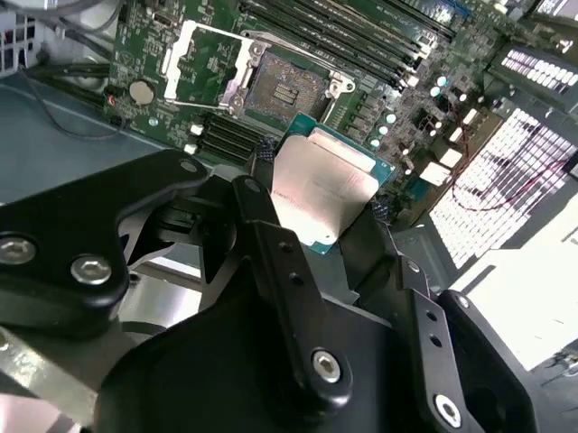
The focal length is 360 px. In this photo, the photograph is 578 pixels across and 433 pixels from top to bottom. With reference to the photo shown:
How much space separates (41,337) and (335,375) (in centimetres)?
4.9

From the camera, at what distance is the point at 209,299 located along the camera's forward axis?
0.328 ft

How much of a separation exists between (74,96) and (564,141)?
39.0cm

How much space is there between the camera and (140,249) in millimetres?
98

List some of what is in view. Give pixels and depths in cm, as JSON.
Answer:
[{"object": "open cover", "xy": [204, 56], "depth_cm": 29.3}, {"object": "socket", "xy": [291, 91], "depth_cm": 30.6}, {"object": "cpu", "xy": [327, 192], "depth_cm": 14.7}]

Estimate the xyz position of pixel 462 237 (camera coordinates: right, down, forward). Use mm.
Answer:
(138, 18, 281)

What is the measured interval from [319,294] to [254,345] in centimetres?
1.8

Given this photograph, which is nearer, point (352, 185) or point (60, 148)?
point (352, 185)

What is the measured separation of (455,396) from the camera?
2.77 inches

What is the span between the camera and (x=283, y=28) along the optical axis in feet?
0.909

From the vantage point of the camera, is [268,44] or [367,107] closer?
[268,44]

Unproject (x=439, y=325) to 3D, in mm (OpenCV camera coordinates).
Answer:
(38, 28, 89)

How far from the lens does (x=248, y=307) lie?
0.074m

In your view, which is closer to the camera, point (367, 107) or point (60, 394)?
point (60, 394)

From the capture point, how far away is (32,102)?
0.989 ft

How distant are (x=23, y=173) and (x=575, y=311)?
648 mm

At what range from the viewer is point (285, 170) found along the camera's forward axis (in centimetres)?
14.2

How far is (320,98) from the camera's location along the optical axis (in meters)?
0.307
